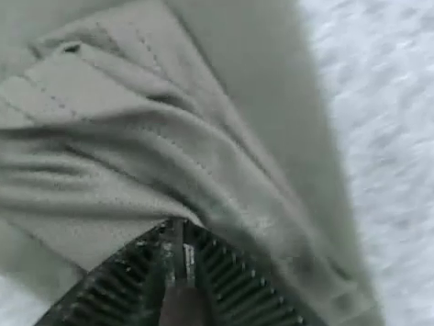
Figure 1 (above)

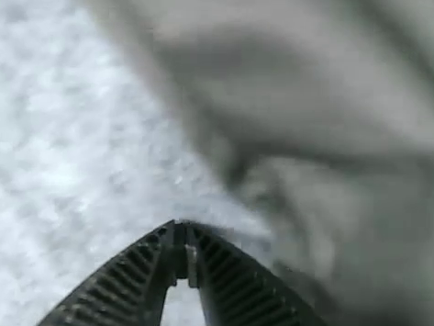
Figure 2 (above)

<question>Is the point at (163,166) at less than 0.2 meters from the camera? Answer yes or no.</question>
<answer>Yes</answer>
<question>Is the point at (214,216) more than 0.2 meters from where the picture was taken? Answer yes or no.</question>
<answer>No</answer>
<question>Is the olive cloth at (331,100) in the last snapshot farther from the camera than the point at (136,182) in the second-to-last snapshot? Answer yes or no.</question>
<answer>No</answer>
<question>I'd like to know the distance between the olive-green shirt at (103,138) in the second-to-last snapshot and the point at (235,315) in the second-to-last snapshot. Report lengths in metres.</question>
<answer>0.062 meters</answer>
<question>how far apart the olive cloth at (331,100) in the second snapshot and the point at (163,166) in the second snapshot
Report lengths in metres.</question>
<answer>0.047 meters</answer>
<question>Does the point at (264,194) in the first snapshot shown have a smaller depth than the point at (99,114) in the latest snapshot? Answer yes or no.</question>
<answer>No</answer>
